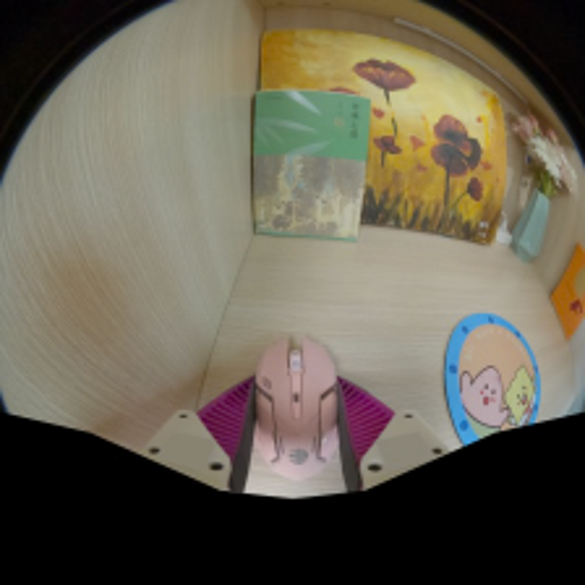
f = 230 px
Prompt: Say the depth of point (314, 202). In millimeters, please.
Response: 321

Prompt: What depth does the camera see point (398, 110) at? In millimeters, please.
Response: 248

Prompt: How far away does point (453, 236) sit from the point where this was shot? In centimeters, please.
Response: 36.0

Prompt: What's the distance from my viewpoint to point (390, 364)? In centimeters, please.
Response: 20.5

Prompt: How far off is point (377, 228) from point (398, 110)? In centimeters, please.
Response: 22.4

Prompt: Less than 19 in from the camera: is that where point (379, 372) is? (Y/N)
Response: Y

